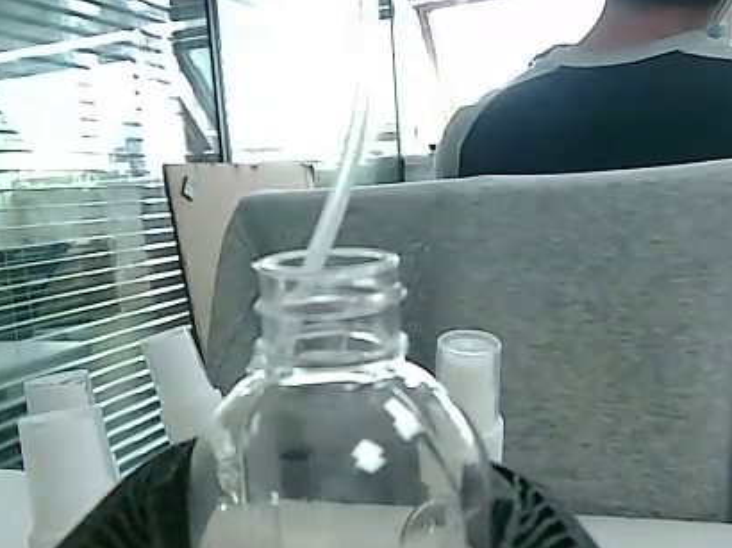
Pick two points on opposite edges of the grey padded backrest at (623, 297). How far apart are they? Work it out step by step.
Real size ≈ 21.9 cm
Opposite edges: (623, 172), (623, 513)
Size in pixels = 513 − 172 = 341 px
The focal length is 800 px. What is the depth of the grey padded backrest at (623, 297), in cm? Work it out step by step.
Depth = focal length × real size ÷ size in pixels = 800 × 21.9 ÷ 341 = 51.4 cm
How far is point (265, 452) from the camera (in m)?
0.116
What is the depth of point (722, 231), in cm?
47.5
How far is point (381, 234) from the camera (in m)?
0.547
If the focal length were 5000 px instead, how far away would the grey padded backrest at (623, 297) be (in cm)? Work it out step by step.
Depth = focal length × real size ÷ size in pixels = 5000 × 21.9 ÷ 341 = 321.1 cm
